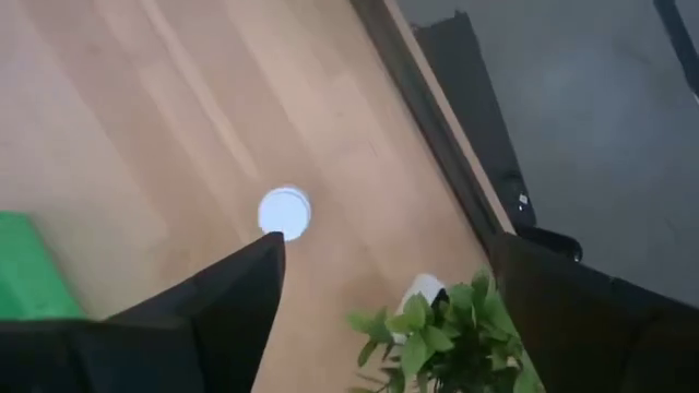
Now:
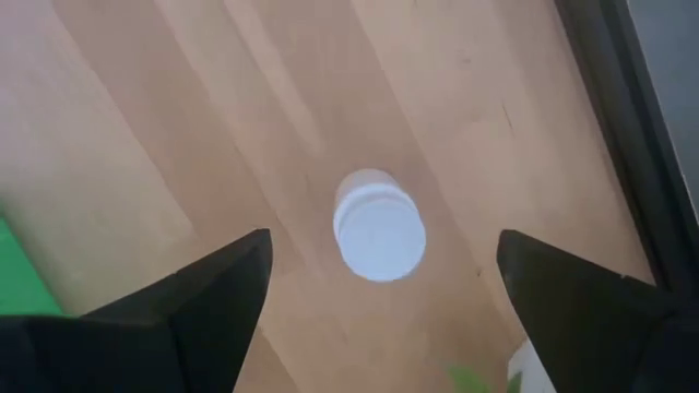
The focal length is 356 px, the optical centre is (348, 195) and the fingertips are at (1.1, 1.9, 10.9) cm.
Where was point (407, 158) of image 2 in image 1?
[310, 176]
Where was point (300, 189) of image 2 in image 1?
[243, 200]
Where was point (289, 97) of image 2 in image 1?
[233, 140]
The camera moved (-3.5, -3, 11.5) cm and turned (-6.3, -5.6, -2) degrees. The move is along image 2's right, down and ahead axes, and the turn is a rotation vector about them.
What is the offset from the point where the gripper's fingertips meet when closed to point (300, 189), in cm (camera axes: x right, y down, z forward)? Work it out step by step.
Match in image 1: (243, 200)
Lens distortion: small
With the camera's turn undone = (243, 200) rotated by (6.3, 5.6, 2) degrees = (280, 158)
Parallax in y = 158 − 189 = -31 px
Pixels from centre = 158 − 195 = -37 px
Depth = (focal length × move down − pixels from centre × move ahead) ÷ parallax = (356 × (-3) − (-37) × 11.5) ÷ (-31) = (-1068 − (-425.5)) ÷ (-31) = -642.5 ÷ (-31) = 20.7 cm
Right of the camera = (x − centre x) × depth ÷ focal length = (300 − 348) × 20.7 ÷ 356 = -2.8 cm
Down from the camera = (y − centre y) × depth ÷ focal length = (189 − 195) × 20.7 ÷ 356 = -0.3 cm
From the fingertips = (right, down, depth) − fingertips = (-2.8, -0.3, 20.7) − (1.1, 1.9, 10.9) = (-3.9, -2.2, 9.8) cm
Is that point where the fingertips would close? no
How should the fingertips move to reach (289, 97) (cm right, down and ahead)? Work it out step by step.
Match in image 1: (233, 140)
Lens distortion: small, but the shift is too small to rely on once the turn is undone
Estimated depth ≈ 20.2 cm
Right of the camera = (x − centre x) × depth ÷ focal length = (289 − 348) × 20.2 ÷ 356 = -3.3 cm
Down from the camera = (y − centre y) × depth ÷ focal length = (97 − 195) × 20.2 ÷ 356 = -5.6 cm
From the fingertips = (right, down, depth) − fingertips = (-3.3, -5.6, 20.2) − (1.1, 1.9, 10.9) = (-4.4, -7.5, 9.3) cm
Is that point where the fingertips would close? no
